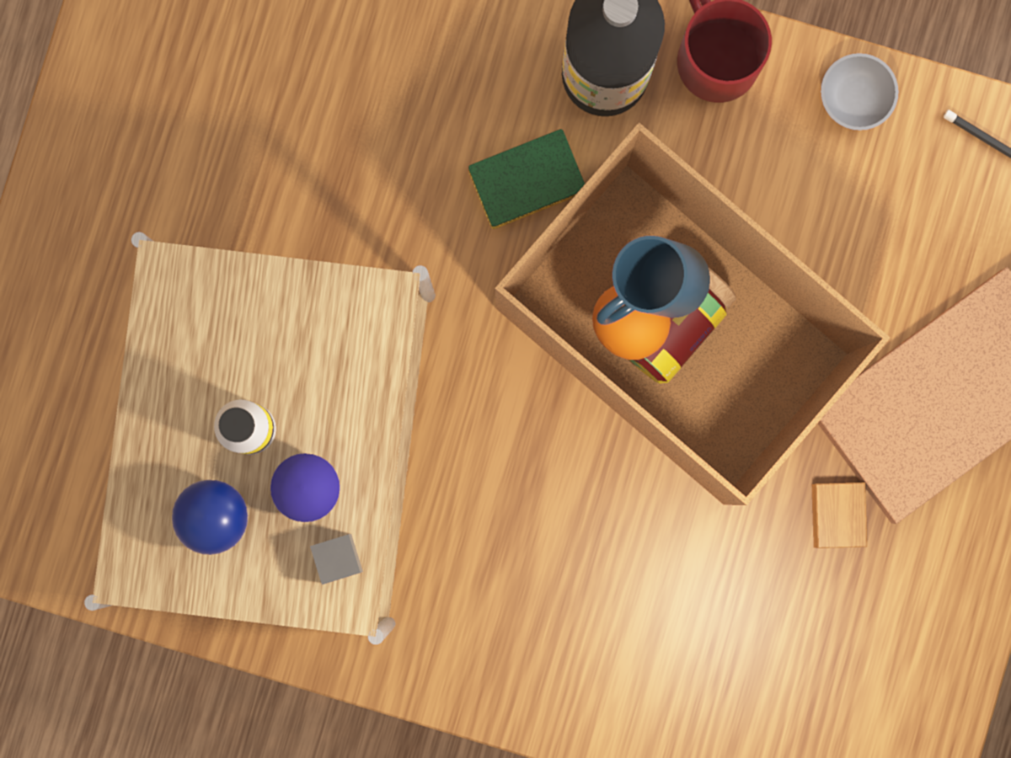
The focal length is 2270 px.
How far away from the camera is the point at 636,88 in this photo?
2.18 m

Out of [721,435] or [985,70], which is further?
[985,70]

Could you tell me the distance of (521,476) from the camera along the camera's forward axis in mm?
2269

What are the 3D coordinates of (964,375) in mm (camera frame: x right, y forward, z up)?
(452, 2242, 4)

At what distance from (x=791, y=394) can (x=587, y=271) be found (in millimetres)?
238

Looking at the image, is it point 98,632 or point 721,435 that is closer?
point 721,435

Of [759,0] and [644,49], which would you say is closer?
[644,49]

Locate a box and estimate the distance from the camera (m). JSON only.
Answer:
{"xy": [930, 403], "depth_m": 2.240}

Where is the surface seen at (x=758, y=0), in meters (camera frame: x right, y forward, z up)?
(0.345, 3.099, 0.516)

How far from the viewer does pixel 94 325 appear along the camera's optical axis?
7.473 ft

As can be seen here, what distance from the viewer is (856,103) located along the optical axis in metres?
2.29

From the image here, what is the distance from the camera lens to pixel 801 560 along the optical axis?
2265 millimetres

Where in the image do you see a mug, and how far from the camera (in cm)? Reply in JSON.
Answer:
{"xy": [656, 280], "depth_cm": 212.9}

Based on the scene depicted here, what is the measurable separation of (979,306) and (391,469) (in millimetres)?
623

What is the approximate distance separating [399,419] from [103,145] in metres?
0.47

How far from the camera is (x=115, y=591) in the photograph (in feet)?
6.70

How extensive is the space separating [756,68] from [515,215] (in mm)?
287

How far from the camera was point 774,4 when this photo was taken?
309.8 centimetres

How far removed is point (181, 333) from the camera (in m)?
2.06
